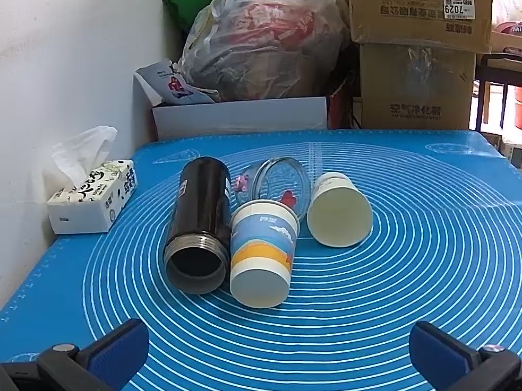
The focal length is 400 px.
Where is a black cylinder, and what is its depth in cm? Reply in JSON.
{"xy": [195, 254], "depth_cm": 35.4}
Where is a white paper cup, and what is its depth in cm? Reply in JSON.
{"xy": [340, 219], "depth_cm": 40.2}
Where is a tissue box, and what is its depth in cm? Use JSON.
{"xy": [89, 207], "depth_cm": 45.4}
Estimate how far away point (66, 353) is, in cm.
8.9
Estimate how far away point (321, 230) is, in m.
0.407
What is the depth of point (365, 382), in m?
0.270
